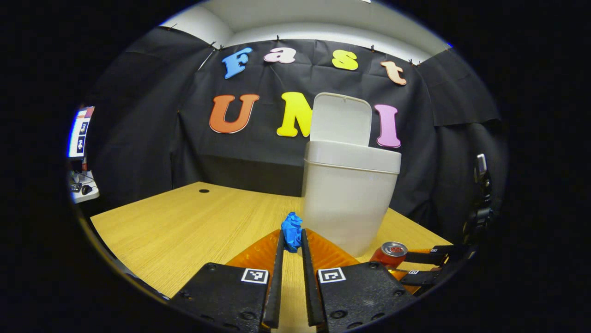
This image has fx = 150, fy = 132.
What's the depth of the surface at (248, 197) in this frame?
26.7 inches
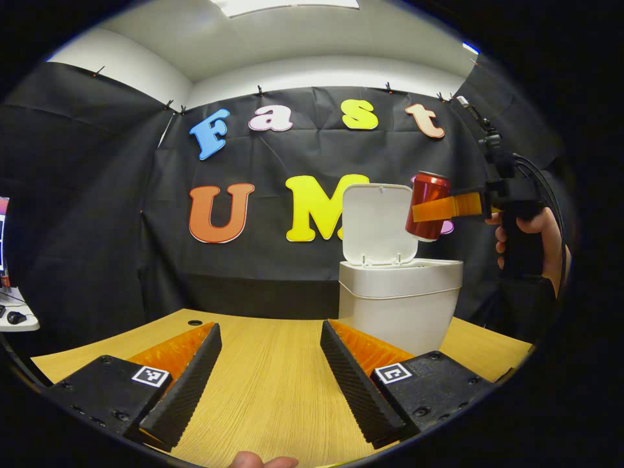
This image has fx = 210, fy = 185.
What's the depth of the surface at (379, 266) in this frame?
18.1 inches
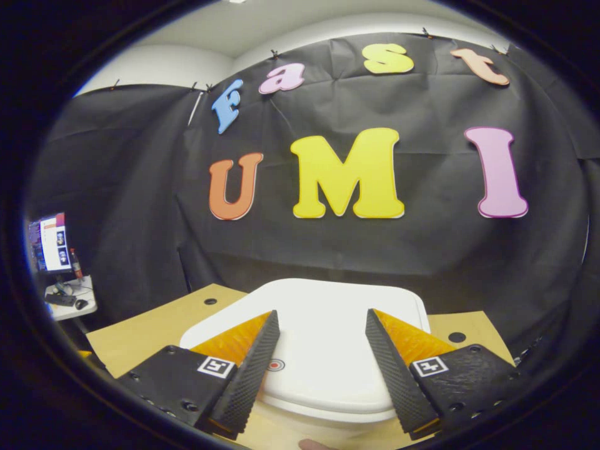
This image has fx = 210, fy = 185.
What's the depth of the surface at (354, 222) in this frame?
22.0 inches
